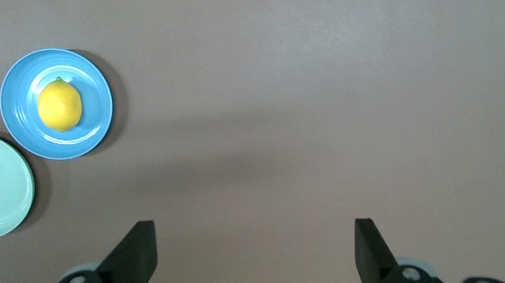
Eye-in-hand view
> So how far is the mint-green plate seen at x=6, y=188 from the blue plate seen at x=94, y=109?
Just about 22.4 cm.
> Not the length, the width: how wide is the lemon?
About 7.6 cm across.
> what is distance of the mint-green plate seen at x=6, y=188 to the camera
Roughly 61.7 cm from the viewpoint.
